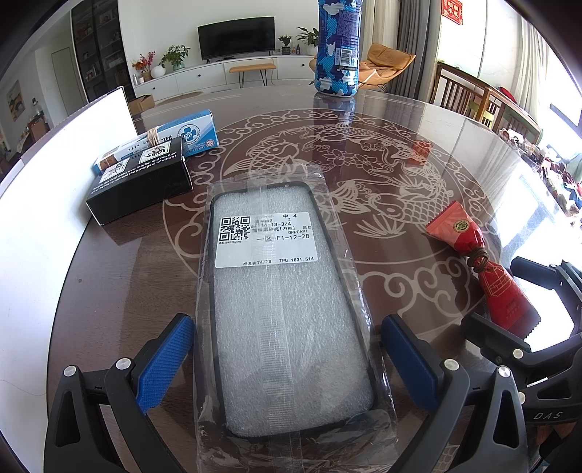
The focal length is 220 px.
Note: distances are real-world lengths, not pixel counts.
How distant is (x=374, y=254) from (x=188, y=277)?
0.394 feet

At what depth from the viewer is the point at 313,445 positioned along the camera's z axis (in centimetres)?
7.4

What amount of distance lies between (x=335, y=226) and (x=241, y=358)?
4.01 inches

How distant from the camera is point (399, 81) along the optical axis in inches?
65.96

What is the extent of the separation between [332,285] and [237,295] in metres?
0.050

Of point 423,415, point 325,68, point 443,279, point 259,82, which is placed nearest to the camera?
point 423,415

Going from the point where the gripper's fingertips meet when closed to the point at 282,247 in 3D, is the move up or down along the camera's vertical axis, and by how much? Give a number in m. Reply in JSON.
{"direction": "up", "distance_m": 0.038}

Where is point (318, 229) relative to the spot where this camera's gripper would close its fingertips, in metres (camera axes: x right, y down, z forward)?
(0.021, -0.050, 0.011)

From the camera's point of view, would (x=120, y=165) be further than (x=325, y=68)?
No

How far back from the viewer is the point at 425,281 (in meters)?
0.127

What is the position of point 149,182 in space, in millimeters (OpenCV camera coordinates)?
(-112, -58, 155)

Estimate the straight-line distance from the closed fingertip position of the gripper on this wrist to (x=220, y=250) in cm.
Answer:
5.3

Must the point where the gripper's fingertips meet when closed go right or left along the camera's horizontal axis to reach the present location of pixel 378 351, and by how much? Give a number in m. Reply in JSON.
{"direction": "right", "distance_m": 0.048}

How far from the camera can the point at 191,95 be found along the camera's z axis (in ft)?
5.998

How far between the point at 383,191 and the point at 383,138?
119 mm

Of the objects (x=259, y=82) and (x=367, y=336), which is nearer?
(x=367, y=336)

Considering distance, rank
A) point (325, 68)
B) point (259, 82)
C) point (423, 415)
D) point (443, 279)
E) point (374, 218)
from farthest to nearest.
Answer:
1. point (259, 82)
2. point (325, 68)
3. point (374, 218)
4. point (443, 279)
5. point (423, 415)

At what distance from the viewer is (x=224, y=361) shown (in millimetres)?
96

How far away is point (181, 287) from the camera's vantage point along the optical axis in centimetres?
12.7

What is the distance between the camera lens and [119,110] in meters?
0.190

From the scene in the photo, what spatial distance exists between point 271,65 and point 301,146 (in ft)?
7.732

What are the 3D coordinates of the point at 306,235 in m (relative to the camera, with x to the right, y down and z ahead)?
(0.013, -0.011, 0.138)

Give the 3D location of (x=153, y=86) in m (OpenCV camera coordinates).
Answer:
(-1.554, -1.950, 1.756)

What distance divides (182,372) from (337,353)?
0.263 feet

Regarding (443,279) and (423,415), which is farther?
(443,279)

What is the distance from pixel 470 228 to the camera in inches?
4.62

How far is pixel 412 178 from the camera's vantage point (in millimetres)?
192
